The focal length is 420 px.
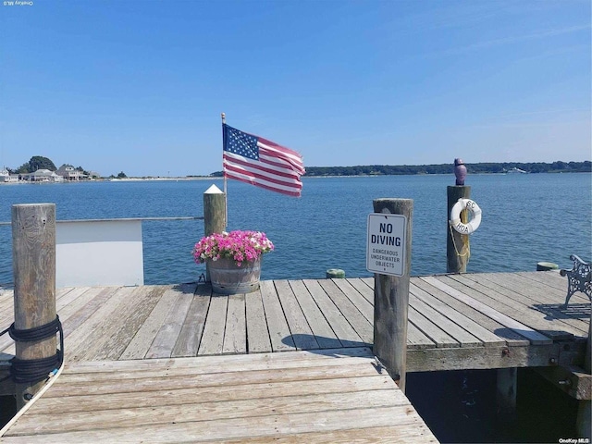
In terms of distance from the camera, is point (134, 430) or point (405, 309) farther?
point (405, 309)

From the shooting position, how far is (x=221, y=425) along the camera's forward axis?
258cm

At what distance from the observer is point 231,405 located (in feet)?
9.20

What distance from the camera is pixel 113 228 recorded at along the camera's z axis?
5859 mm

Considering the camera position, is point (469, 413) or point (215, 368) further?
point (469, 413)

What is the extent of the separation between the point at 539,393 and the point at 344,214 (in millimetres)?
29427

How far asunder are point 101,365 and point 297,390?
162 centimetres

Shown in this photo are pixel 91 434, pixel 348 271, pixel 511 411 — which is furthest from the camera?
pixel 348 271

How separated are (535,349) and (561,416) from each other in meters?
2.19

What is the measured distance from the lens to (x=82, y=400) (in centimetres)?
287

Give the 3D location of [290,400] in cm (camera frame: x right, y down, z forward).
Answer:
(-3, 121, 285)

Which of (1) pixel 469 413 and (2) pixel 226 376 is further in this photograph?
(1) pixel 469 413

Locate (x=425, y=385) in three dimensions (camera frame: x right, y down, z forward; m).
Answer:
(1.84, 2.33, 6.02)

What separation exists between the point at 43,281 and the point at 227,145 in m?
3.58

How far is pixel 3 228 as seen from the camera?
26.5m

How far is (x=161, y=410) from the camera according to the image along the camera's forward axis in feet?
9.00

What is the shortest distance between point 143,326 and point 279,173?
10.1 ft

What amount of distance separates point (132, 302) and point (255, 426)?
3.06 m

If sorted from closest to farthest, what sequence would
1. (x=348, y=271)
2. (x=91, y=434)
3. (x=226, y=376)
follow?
(x=91, y=434)
(x=226, y=376)
(x=348, y=271)

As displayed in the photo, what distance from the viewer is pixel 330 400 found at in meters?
2.86

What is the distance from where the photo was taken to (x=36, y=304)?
312 centimetres

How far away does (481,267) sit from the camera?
47.9 feet

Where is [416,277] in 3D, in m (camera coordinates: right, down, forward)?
(1.84, 0.85, 6.43)
